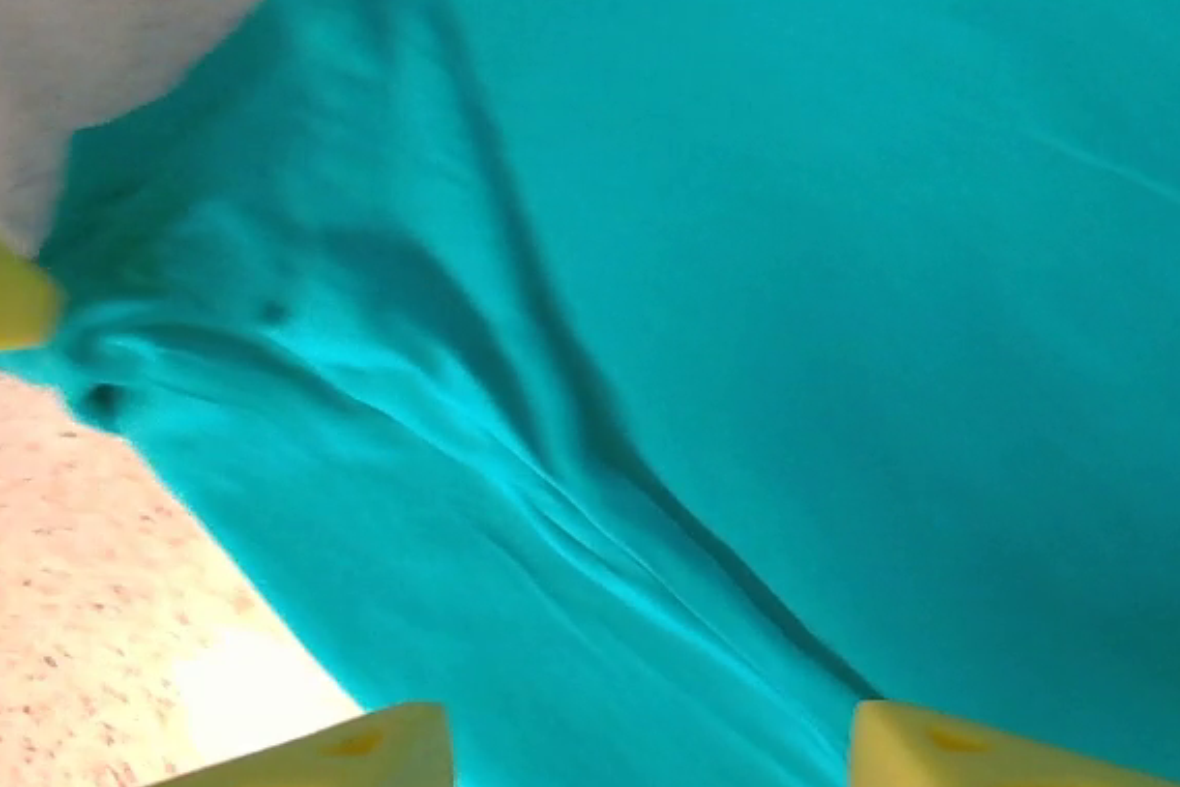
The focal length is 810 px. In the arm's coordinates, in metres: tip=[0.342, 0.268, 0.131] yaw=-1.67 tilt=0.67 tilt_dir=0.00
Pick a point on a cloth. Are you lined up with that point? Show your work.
Cloth: pixel (680, 348)
Where the gripper would land if it went straight down: (684, 672)
Error right in the picture ≈ 0.000 m
Error up in the picture ≈ 0.083 m
Picture right, in the arm's axes = (cos(yaw), sin(yaw)) = (cos(-1.67), sin(-1.67)) = (-0.099, -0.995)
Picture up, in the arm's axes = (-sin(yaw), cos(yaw)) = (0.995, -0.099)
Move = error right · picture right + error up · picture up = 0.000 · (-0.099, -0.995) + 0.083 · (0.995, -0.099) = (0.083, -0.008) m
Goal = tip + move = (0.342, 0.268) + (0.083, -0.008) = (0.425, 0.260) m
Length of the move = √(0.083² + (-0.008)²) = 0.083 m
Lined up (within 0.02 m)? 0.083 ≥ 0.02, so no
